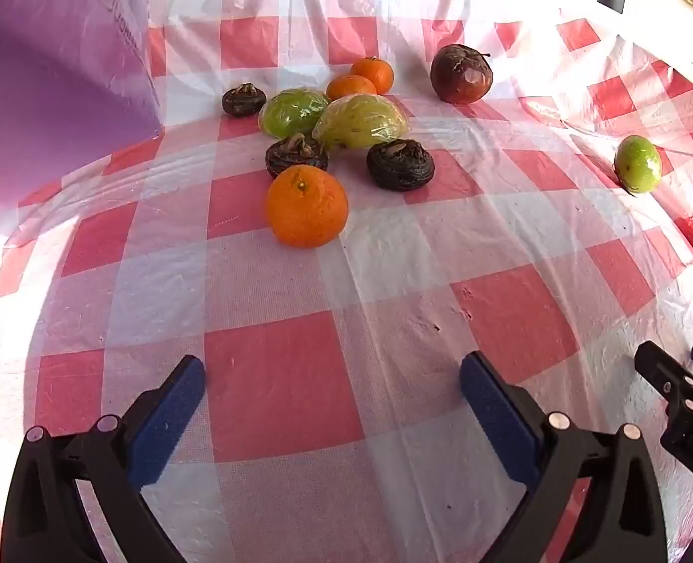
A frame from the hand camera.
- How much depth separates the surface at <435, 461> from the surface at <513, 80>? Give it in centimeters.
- 18.4 cm.
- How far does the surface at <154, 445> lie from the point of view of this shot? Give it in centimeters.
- 6.5 cm.
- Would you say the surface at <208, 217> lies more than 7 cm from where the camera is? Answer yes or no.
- Yes.
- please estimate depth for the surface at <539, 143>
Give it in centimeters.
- 23.5 cm.
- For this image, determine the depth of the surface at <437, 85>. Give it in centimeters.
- 25.5 cm.
